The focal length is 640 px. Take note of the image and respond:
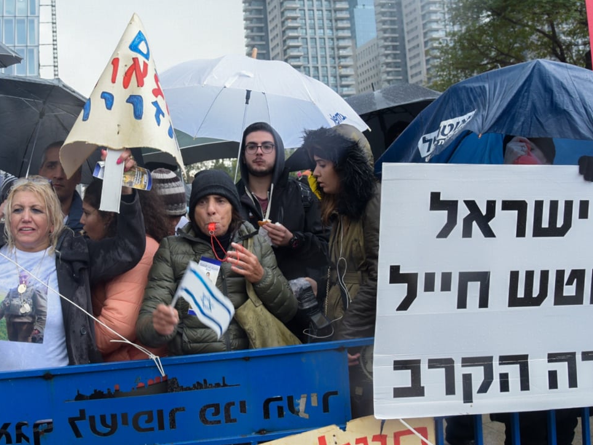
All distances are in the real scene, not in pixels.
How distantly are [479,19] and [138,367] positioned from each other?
19712 mm

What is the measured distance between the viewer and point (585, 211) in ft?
8.63

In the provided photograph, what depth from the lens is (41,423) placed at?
8.10ft

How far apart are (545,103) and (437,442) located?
4.91 feet

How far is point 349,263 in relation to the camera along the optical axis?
3.42 m

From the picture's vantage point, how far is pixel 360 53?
5011cm

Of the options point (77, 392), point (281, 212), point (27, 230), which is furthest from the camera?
point (281, 212)

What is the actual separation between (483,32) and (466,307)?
18824 millimetres

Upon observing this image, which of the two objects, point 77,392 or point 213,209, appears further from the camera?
point 213,209

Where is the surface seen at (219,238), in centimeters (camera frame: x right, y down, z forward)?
(-37, 8, 311)

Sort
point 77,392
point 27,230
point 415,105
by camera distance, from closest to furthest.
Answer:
point 77,392
point 27,230
point 415,105

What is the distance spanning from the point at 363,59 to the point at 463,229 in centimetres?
4893

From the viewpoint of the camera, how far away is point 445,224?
255 cm

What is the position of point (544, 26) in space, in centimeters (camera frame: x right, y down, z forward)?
(728, -575, 1870)

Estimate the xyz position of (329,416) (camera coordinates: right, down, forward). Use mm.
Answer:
(133, 775, 2557)

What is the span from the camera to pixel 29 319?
2.82m

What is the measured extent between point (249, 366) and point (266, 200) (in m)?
1.71

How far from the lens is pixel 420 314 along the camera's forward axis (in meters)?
2.53

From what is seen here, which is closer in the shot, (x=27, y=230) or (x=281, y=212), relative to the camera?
(x=27, y=230)

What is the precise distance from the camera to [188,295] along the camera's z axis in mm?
2485

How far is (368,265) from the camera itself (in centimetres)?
332

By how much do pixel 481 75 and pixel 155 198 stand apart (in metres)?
1.88

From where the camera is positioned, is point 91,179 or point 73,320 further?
point 91,179
